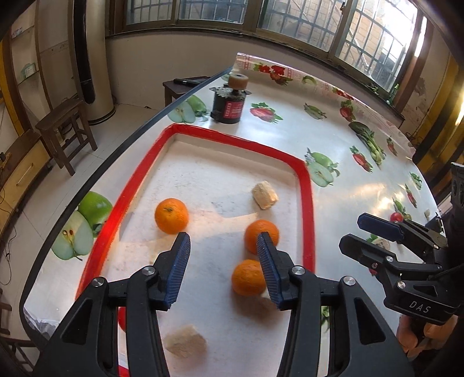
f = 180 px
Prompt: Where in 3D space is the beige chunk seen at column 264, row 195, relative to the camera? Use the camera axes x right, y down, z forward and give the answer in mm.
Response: 48, 6, 199

